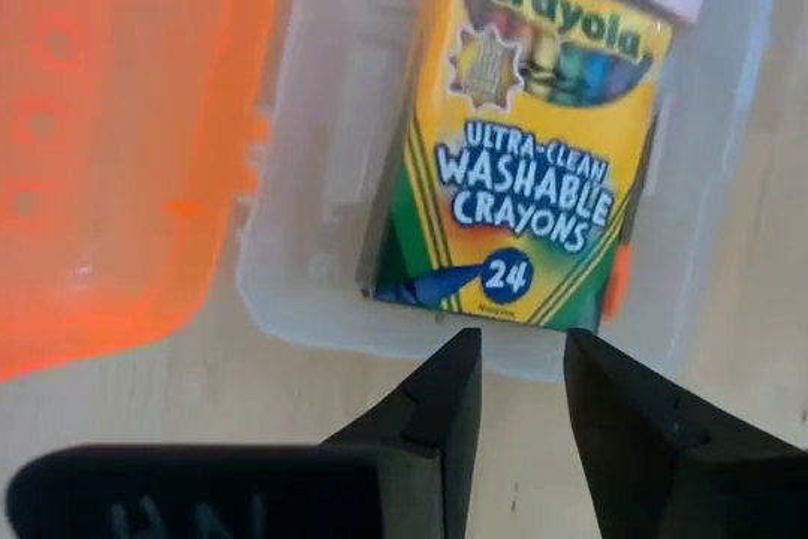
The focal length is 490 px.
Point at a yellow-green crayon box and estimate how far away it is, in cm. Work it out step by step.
Location: (534, 75)
Endpoints: (401, 129), (633, 180)
Span in the image = √((633 − 401)² + (180 − 129)²) = 238 px
True span ≈ 7.2 cm
Distance = focal length × true span ÷ span in the image = 490 × 7.2 ÷ 238 = 14.8 cm
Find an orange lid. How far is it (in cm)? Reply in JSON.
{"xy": [129, 126], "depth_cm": 13.9}
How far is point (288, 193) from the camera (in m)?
0.150
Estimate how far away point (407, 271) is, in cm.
13.4
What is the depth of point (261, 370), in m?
0.157
